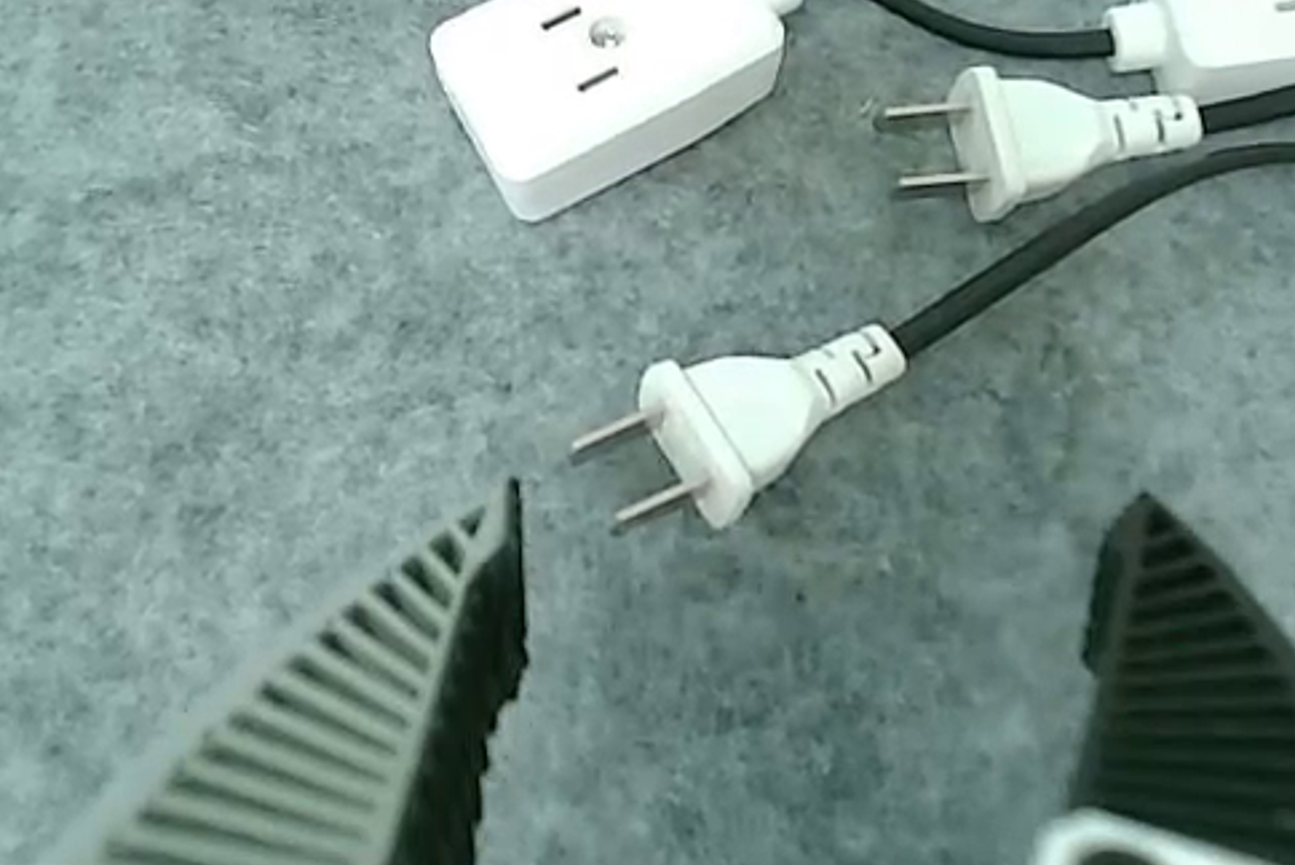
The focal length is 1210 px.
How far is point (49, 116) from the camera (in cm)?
16.8
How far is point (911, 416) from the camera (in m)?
0.167
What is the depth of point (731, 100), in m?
0.170
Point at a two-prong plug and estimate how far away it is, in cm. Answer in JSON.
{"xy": [731, 419], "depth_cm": 15.4}
